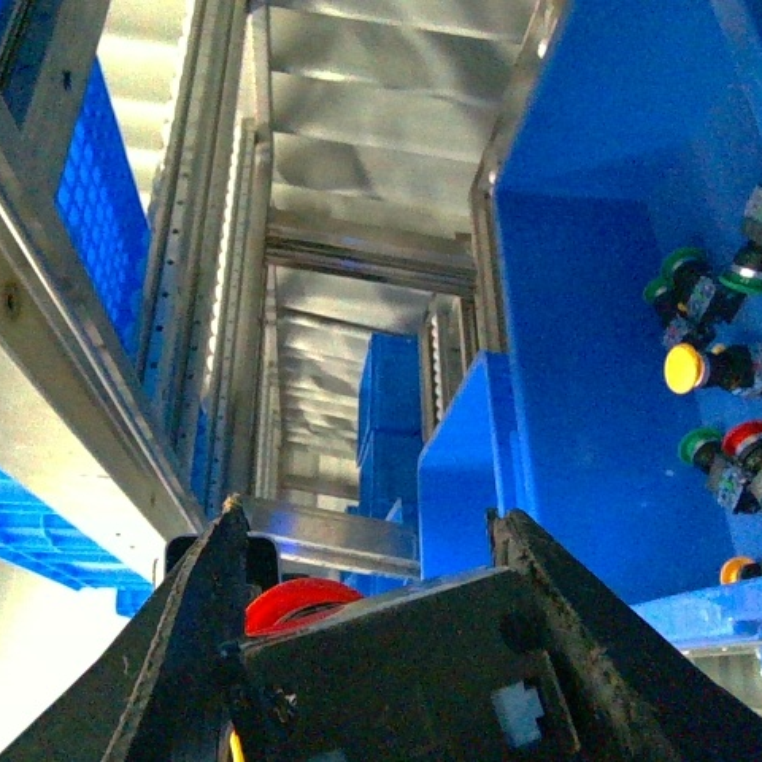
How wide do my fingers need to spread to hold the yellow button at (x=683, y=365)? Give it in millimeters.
Maybe 29 mm.

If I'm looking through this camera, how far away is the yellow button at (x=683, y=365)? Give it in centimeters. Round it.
It's about 47 cm away.

